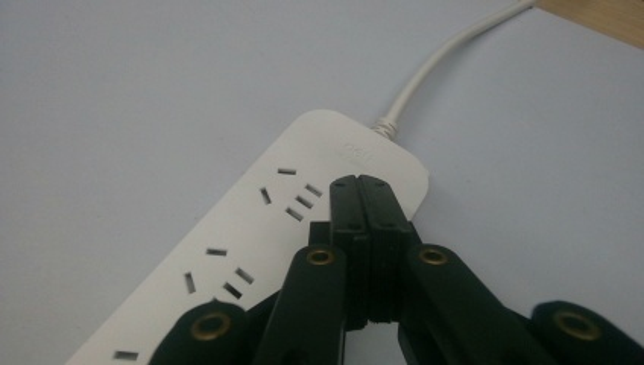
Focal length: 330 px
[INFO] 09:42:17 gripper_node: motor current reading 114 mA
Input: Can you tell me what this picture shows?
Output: A black robotic gripper with its jaws closed is held over a white power strip lying on a pale surface.
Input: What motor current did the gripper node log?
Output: 114 mA
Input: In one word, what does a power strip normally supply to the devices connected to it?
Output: Electricity
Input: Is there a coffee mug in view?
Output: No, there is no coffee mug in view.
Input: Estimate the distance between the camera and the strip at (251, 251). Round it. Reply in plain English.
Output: The camera is 12 centimetres from the strip at (251, 251).
